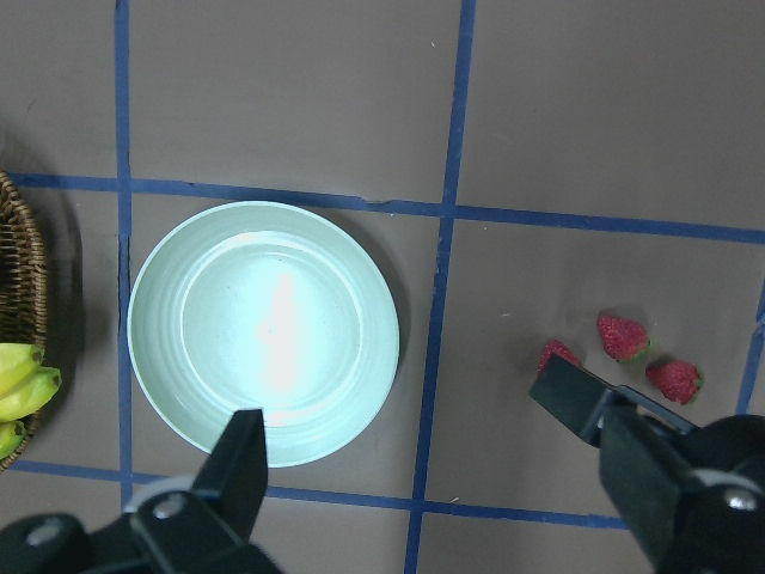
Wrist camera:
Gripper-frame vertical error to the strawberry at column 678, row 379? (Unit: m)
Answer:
0.076 meters down
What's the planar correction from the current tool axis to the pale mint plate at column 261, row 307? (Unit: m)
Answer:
0.114 meters to the left, 0.031 meters down
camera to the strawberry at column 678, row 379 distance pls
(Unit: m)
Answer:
about 0.395 meters
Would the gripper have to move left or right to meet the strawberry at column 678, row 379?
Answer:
right
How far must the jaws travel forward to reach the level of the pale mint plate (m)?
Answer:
about 0.253 meters
